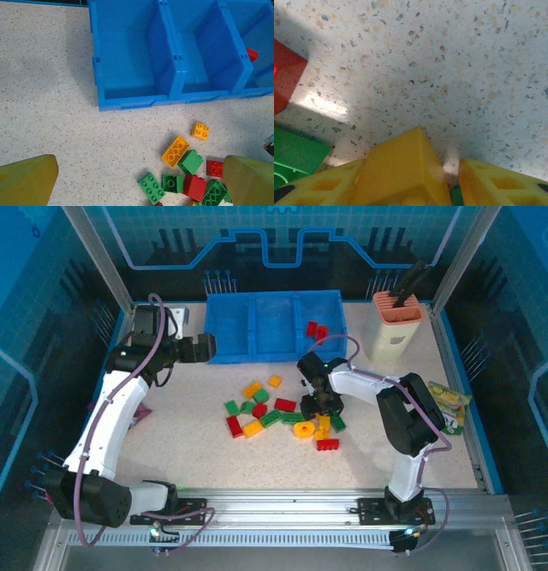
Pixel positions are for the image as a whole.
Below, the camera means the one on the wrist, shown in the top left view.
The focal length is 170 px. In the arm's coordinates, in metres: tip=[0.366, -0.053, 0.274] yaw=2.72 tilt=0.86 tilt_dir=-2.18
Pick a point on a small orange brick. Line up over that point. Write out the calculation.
Small orange brick: pixel (200, 130)
Where the gripper would land: (111, 166)
Error right in the image ≈ 0.191 m
Error up in the image ≈ 0.076 m
Image right, in the arm's axes = (cos(yaw), sin(yaw)) = (cos(2.72), sin(2.72)) = (-0.912, 0.409)
Image up, in the arm's axes = (-sin(yaw), cos(yaw)) = (-0.409, -0.912)
Move = error right × image right + error up × image up = 0.191 × (-0.912, 0.409) + 0.076 × (-0.409, -0.912) = (-0.205, 0.009) m
Target = tip + move = (0.366, -0.053) + (-0.205, 0.009) = (0.161, -0.044) m
Length of the move = √((-0.205)² + 0.009²) = 0.205 m
Lined up before the move (within 0.02 m)? 0.205 ≥ 0.02, so no
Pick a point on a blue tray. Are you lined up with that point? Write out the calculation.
Blue tray: pixel (129, 103)
Where the gripper would land: (111, 166)
Error right in the image ≈ 0.024 m
Error up in the image ≈ 0.114 m
Image right, in the arm's axes = (cos(yaw), sin(yaw)) = (cos(2.72), sin(2.72)) = (-0.912, 0.409)
Image up, in the arm's axes = (-sin(yaw), cos(yaw)) = (-0.409, -0.912)
Move = error right × image right + error up × image up = 0.024 × (-0.912, 0.409) + 0.114 × (-0.409, -0.912) = (-0.069, -0.094) m
Target = tip + move = (0.366, -0.053) + (-0.069, -0.094) = (0.297, -0.147) m
Length of the move = √((-0.069)² + (-0.094)²) = 0.117 m
Lined up (within 0.02 m)? 0.117 ≥ 0.02, so no
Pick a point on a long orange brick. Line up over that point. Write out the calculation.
Long orange brick: pixel (175, 151)
Where the gripper would land: (111, 166)
Error right in the image ≈ 0.133 m
Error up in the image ≈ 0.031 m
Image right, in the arm's axes = (cos(yaw), sin(yaw)) = (cos(2.72), sin(2.72)) = (-0.912, 0.409)
Image up, in the arm's axes = (-sin(yaw), cos(yaw)) = (-0.409, -0.912)
Move = error right × image right + error up × image up = 0.133 × (-0.912, 0.409) + 0.031 × (-0.409, -0.912) = (-0.134, 0.026) m
Target = tip + move = (0.366, -0.053) + (-0.134, 0.026) = (0.232, -0.027) m
Length of the move = √((-0.134)² + 0.026²) = 0.136 m
Lined up before the move (within 0.02 m)? 0.136 ≥ 0.02, so no
